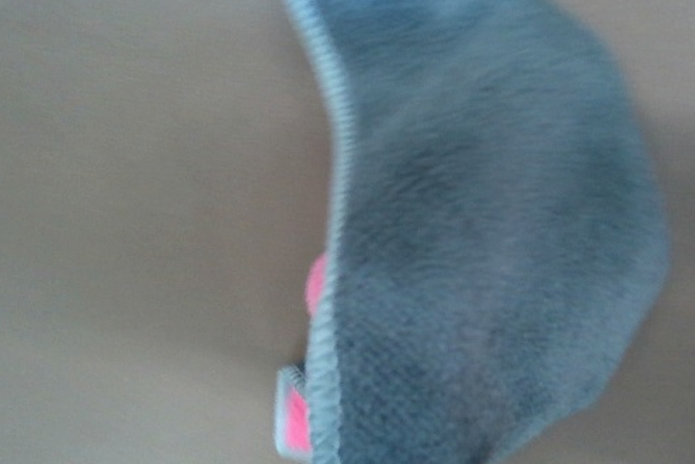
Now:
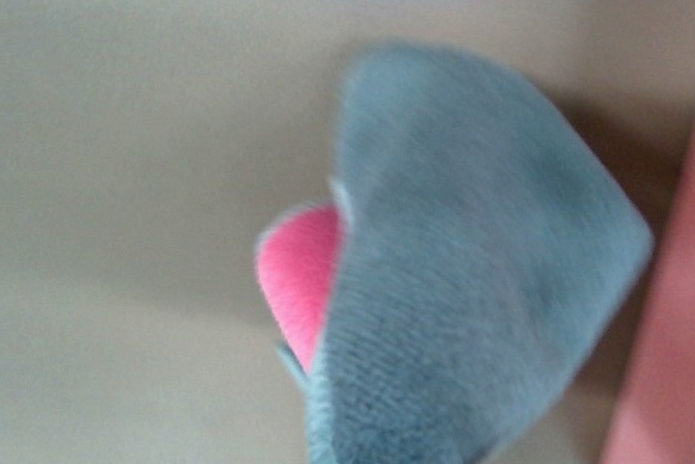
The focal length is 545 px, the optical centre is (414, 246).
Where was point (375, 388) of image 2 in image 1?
moved
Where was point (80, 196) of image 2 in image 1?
[242, 276]
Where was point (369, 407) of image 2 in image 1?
moved
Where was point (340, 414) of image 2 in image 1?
moved
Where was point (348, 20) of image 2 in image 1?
[672, 92]
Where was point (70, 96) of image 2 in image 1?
[259, 151]
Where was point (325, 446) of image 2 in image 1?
moved
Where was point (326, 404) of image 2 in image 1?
moved
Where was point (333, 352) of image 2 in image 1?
moved
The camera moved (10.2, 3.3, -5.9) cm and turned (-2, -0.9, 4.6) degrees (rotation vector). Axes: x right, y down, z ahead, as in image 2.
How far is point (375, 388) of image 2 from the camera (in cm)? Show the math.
In image 1: it moved, so can't triangulate
Estimated depth ≈ 14.3 cm
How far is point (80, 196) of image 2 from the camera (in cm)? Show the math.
In image 1: (242, 276)
Lens distortion: small
Corrected for the turn = (242, 276) rotated by (2, 0.9, -4.6) degrees = (254, 270)
Disparity in x = 254 - 80 = 174 px
Pixels from centre = 254 - 414 = -160 px
Depth = (focal length · move right - pixels from centre · move ahead) / disparity = (545 · 10.2 - (-160) · (-5.9)) / 174 = (5559 - 944) / 174 = 4615 / 174 = 26.5 cm
